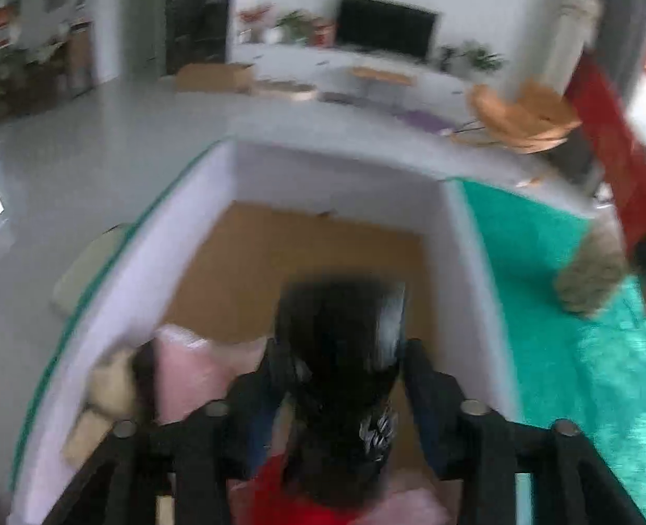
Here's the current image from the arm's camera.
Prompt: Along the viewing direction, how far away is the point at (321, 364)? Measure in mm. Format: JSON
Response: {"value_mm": 91}

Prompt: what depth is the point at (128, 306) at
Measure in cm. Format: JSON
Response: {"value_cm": 26.1}

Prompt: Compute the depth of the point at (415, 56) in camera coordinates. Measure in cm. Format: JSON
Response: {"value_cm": 232.9}

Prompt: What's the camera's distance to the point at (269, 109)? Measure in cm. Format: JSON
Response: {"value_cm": 228.3}

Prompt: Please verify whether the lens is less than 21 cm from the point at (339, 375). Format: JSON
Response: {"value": true}

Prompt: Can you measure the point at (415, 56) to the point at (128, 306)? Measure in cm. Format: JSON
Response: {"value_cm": 294.6}

